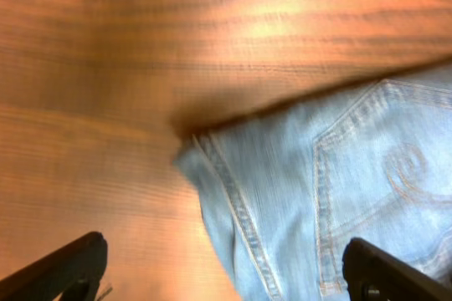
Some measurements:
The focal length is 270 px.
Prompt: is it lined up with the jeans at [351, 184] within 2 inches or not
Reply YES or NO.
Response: NO

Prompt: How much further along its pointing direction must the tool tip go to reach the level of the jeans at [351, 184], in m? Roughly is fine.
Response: 0.13 metres or so.

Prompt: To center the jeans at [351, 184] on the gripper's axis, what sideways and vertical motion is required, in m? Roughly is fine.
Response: Shift 0.11 metres right and 0.06 metres down.

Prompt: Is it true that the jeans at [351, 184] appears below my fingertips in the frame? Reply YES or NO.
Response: NO.

